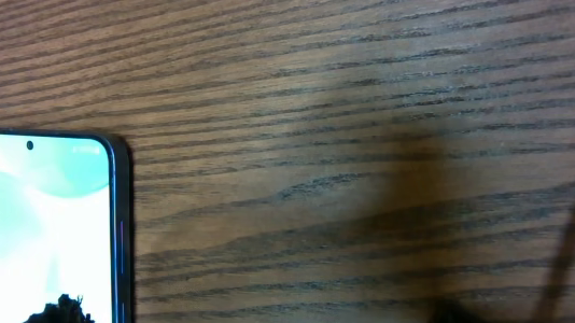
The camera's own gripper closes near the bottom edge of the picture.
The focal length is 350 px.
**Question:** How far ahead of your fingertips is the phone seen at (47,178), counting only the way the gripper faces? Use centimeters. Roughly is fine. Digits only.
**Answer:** 4

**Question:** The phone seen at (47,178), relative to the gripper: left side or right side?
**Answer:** left

